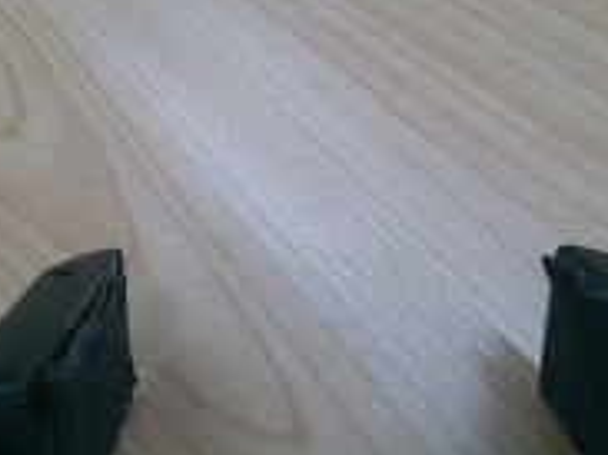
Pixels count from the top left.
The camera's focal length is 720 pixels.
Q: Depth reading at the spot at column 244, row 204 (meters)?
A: ~0.126 m
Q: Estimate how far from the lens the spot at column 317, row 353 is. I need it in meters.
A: ~0.112 m
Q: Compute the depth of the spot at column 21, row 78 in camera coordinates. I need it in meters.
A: ~0.140 m
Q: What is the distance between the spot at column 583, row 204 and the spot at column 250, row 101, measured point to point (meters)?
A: ~0.063 m
